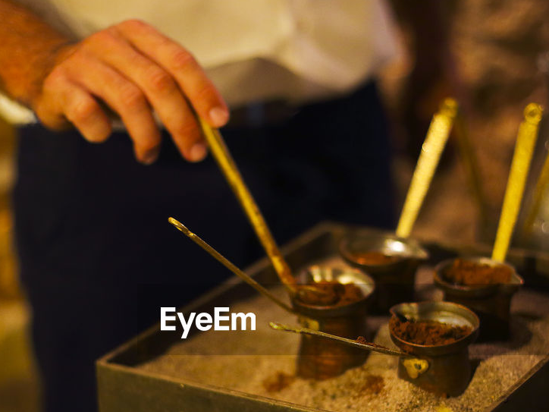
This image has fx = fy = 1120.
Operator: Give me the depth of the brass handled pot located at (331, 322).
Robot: roughly 835 millimetres
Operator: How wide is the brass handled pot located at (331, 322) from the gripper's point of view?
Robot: roughly 57 millimetres
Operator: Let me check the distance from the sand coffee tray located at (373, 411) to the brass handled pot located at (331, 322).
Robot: roughly 80 millimetres
